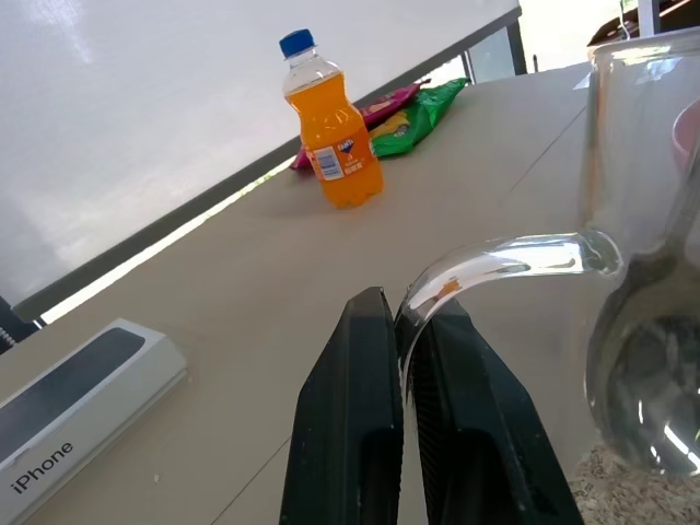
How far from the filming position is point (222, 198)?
2.360ft

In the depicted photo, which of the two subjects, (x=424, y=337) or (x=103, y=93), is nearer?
(x=424, y=337)

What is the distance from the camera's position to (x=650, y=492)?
12.7cm

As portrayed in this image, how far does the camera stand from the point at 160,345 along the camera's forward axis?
269mm

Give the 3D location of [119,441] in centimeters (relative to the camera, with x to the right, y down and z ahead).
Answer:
(-13.3, 10.1, 24.8)

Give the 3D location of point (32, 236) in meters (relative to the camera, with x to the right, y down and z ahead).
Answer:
(-0.424, -0.039, 0.572)

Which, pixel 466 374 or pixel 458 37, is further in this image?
pixel 458 37

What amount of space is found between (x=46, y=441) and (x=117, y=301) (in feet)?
0.796

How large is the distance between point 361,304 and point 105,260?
0.648 m

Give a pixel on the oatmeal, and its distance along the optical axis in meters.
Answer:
(634, 493), 0.128 meters

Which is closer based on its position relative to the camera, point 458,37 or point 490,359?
point 490,359

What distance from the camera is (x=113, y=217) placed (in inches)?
24.70

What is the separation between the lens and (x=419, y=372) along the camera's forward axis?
0.255 ft

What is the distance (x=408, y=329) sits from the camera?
0.262 feet

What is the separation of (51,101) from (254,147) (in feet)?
0.967

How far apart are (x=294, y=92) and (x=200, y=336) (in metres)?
0.218

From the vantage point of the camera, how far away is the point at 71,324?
43.4 centimetres

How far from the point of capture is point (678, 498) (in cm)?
12.4
